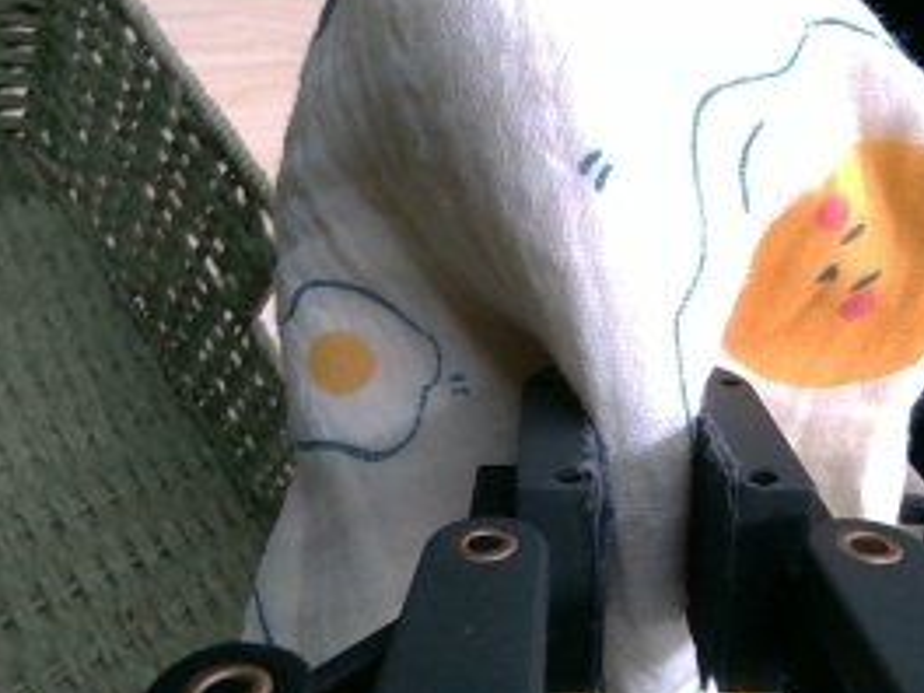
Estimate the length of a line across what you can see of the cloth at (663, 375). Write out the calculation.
Actual size ≈ 9.7 cm
Endpoints: (286, 350), (914, 392)
Size in pixels = sqrt((914 - 286)^2 + (392 - 350)^2) = 629 px
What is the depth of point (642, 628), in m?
0.094
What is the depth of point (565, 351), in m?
0.090
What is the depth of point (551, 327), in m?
0.089
